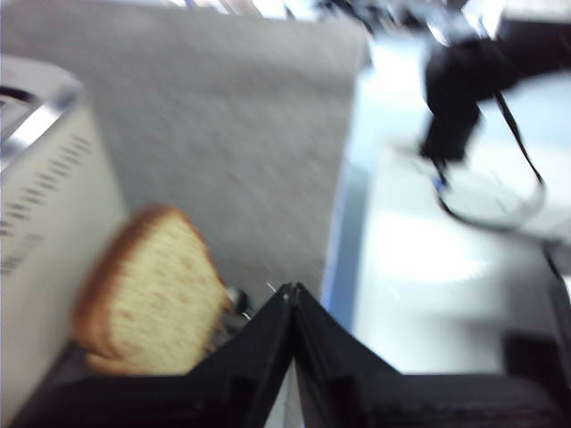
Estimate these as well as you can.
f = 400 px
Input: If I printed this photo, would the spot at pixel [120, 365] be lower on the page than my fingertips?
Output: yes
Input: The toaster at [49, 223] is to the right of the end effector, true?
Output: no
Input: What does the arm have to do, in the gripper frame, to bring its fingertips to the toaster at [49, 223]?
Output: left by 0.158 m / down by 0.027 m / forward by 0.132 m
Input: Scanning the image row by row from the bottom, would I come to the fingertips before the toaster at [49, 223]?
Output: yes
